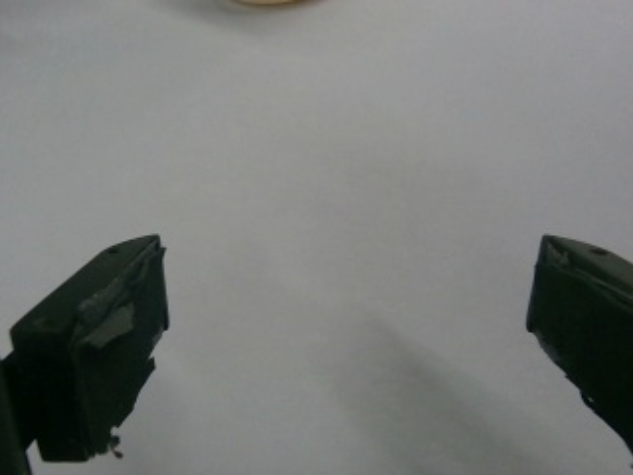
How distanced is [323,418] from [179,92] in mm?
180

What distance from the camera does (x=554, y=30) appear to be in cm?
22.7

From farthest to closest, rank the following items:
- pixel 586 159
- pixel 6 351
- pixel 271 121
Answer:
pixel 271 121 → pixel 586 159 → pixel 6 351

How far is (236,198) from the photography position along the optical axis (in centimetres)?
18.3

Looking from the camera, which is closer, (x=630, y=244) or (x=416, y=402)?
(x=416, y=402)

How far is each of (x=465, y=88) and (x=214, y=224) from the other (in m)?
0.136

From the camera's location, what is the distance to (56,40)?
0.269 m

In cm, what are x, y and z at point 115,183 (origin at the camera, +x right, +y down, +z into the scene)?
(-9.2, -2.5, 19.4)

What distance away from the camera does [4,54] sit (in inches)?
10.44

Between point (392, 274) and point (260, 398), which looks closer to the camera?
point (260, 398)

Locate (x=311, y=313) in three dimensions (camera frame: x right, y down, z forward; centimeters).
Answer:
(-0.2, 2.7, 15.2)

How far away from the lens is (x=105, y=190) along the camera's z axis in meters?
0.192

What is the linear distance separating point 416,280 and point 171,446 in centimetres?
9.7

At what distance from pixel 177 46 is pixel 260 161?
0.371ft

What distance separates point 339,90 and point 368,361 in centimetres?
13.7

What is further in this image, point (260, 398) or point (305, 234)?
point (305, 234)

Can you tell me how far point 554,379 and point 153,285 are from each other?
12.0 centimetres

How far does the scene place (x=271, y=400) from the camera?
0.136 metres

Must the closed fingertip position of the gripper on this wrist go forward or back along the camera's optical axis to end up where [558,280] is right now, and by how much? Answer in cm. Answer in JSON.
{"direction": "back", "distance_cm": 3.0}

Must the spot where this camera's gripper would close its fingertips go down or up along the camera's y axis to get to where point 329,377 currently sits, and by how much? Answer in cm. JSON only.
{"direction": "down", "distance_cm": 3.9}

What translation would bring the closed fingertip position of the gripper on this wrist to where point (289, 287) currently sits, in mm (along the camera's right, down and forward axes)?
(-16, 12, 45)

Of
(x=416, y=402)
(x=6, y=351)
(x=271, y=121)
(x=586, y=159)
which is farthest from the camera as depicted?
(x=271, y=121)

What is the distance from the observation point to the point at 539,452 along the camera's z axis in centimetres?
12.2

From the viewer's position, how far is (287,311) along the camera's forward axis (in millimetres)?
153

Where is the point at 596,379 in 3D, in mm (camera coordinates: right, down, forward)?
(48, 24, 75)

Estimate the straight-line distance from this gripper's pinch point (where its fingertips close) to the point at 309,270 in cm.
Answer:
5.0

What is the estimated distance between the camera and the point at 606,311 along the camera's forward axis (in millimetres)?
71
